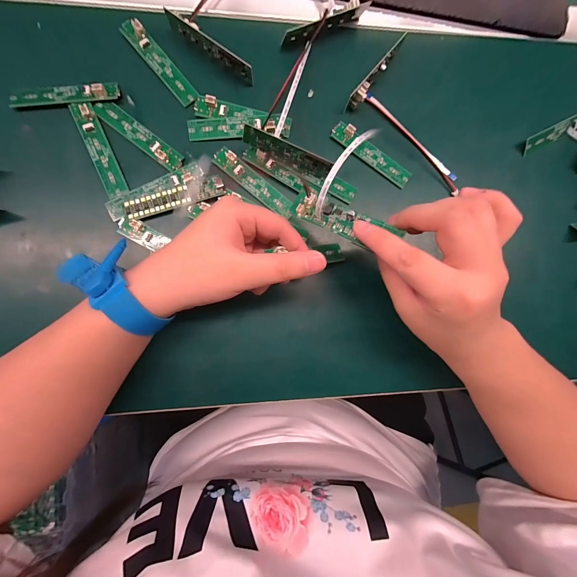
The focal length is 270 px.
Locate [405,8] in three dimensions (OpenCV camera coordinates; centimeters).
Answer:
(11.4, -27.2, 26.5)

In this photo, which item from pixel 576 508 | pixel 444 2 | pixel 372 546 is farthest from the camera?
pixel 444 2

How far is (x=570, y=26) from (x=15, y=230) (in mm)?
561

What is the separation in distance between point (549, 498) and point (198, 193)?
0.387 m

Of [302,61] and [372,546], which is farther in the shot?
[302,61]

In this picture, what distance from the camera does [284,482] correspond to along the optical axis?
0.195 meters

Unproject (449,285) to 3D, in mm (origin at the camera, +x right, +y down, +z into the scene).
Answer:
(92, -2, 156)

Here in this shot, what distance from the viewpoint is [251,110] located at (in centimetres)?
24.3

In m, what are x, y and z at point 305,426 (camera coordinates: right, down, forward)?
(0.019, 0.154, 0.305)

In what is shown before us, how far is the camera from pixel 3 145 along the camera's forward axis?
0.729 feet

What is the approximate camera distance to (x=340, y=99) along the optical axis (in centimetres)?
25.8

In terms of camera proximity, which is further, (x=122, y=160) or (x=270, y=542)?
(x=122, y=160)

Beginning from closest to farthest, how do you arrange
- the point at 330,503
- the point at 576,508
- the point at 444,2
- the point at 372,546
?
1. the point at 372,546
2. the point at 330,503
3. the point at 576,508
4. the point at 444,2

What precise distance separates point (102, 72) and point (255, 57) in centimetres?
13.1

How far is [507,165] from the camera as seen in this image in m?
0.271

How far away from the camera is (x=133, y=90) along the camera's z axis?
0.234 metres

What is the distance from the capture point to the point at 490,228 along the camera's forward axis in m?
0.159

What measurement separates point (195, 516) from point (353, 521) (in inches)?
3.92

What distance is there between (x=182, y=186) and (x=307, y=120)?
0.426ft

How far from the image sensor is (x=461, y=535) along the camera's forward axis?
0.181m

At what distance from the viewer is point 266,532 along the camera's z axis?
17.0cm

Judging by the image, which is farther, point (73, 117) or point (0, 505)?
point (73, 117)

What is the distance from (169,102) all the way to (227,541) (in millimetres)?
328
